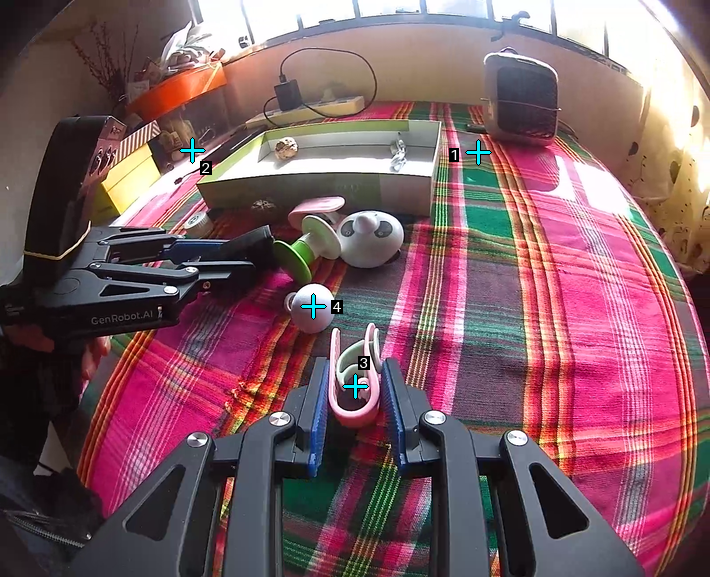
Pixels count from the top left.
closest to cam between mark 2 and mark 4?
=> Mark 4
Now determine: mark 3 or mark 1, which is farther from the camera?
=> Mark 1
